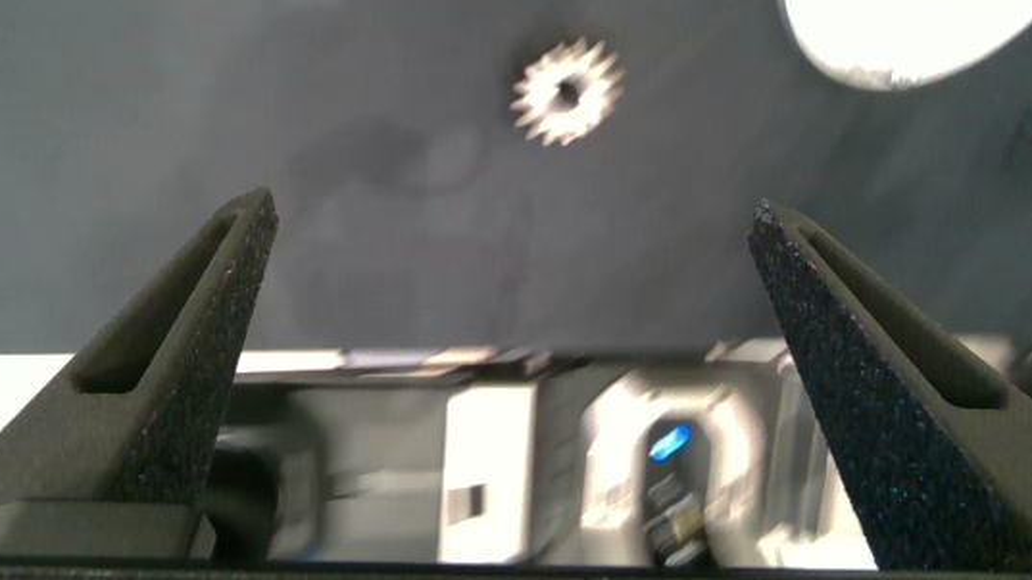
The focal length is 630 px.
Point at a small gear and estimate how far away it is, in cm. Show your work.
Position in the image: (569, 91)
Endpoints: (528, 130), (602, 57)
Span in the image = √((602 - 528)² + (130 - 57)²) = 104 px
Physical span ≈ 4.2 cm
Distance from the camera = focal length × physical span / span in the image = 630 × 4.2 / 104 = 25.4 cm
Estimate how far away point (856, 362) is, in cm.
8.8
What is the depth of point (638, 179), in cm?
31.2
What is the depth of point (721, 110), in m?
0.29
